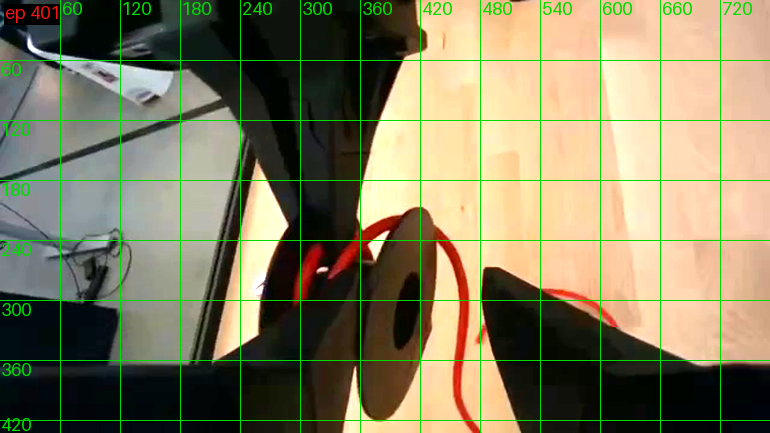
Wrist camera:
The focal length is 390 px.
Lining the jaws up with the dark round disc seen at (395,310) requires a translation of 8mm left and 13mm down.
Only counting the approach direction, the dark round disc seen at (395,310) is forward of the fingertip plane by 8mm.
